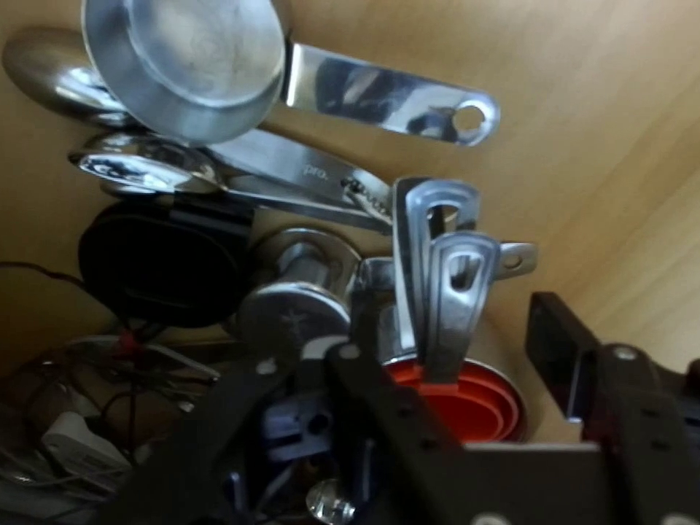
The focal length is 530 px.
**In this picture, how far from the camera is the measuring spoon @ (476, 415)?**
About 8.6 in

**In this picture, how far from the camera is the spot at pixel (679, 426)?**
About 3.6 in

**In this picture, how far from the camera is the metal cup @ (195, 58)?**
About 6.8 in

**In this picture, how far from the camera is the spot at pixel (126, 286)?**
About 8.7 in

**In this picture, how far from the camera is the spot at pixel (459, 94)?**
About 5.9 in

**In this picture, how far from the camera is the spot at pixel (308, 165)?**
About 7.6 in

